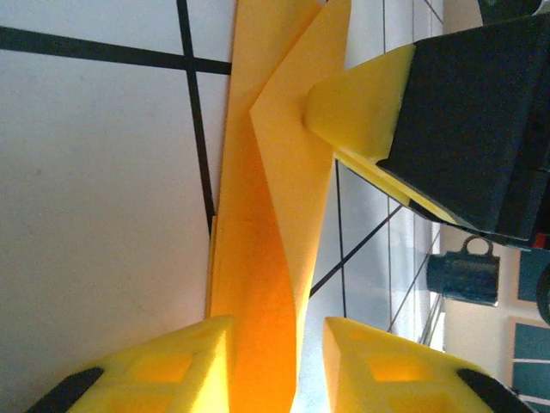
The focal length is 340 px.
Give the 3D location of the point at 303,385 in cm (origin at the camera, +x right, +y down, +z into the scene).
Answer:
(1.5, 8.6, 16.5)

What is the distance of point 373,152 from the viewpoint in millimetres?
98

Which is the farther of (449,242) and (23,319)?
(449,242)

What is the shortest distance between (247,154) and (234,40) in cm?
3.8

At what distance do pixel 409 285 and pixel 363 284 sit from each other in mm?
157

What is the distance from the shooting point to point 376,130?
98 millimetres

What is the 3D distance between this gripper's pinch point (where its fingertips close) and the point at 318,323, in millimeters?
89

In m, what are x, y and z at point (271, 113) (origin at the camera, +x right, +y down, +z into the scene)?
(-0.001, -0.033, 0.117)

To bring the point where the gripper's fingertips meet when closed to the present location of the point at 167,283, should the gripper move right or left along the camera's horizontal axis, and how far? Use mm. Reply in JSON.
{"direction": "left", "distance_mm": 31}

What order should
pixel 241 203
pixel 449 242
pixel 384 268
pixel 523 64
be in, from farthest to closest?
pixel 449 242 → pixel 384 268 → pixel 241 203 → pixel 523 64

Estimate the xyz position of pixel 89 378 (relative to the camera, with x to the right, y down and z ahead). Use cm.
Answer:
(-3.3, 3.1, 6.1)

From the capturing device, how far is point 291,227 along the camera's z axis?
11.9 centimetres

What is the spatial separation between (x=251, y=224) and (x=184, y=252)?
0.026 meters

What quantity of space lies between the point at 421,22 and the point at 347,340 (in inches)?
15.07

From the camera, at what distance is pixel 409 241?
0.350 m

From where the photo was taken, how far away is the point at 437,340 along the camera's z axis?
572 mm

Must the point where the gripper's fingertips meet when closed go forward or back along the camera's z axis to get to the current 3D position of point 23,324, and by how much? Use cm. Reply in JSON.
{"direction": "back", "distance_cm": 2.9}

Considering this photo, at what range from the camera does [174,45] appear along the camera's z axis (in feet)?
0.301

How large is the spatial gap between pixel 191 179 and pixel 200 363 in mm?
52

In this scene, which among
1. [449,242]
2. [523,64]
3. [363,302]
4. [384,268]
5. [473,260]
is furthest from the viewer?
[449,242]

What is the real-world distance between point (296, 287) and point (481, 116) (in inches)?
2.95

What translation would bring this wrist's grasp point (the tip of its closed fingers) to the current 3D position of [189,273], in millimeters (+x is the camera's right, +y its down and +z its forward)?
(-26, -15, 7)

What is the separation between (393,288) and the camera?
0.994 ft

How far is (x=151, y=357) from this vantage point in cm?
7.0

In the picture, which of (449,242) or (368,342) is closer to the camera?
(368,342)

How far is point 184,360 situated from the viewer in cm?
7.1

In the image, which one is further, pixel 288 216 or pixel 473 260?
pixel 473 260
